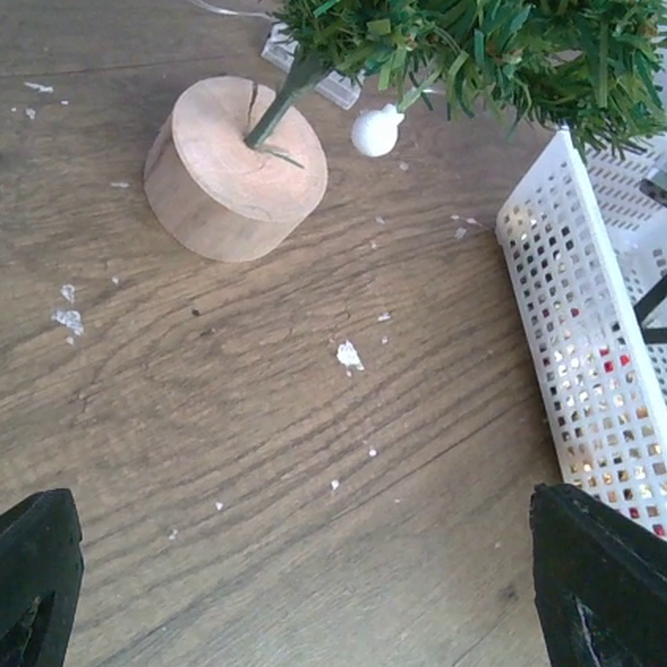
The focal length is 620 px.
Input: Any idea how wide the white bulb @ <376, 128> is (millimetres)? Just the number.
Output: 15
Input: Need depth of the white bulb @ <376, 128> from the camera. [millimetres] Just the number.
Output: 206
